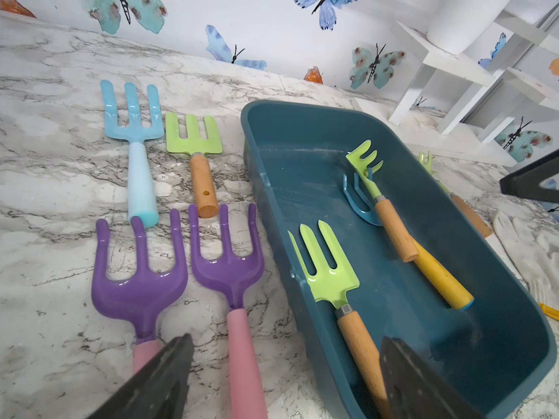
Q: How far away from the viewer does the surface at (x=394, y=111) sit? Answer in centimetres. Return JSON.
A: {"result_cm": 50.1}
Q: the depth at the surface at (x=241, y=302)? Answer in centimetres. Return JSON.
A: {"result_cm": 21.4}
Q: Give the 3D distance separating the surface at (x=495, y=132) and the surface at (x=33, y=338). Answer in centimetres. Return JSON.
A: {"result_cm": 89.9}
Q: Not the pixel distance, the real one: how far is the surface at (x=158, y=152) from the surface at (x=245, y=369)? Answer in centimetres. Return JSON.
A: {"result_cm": 25.4}
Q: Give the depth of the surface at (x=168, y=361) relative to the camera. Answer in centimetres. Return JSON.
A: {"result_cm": 8.0}
